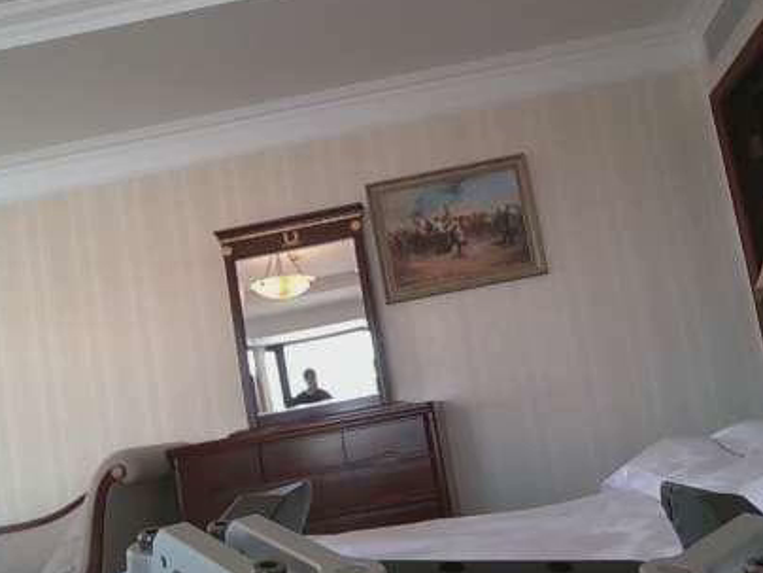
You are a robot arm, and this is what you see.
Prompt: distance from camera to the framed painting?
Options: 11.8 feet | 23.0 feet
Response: 11.8 feet

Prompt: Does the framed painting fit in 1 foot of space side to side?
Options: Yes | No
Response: No

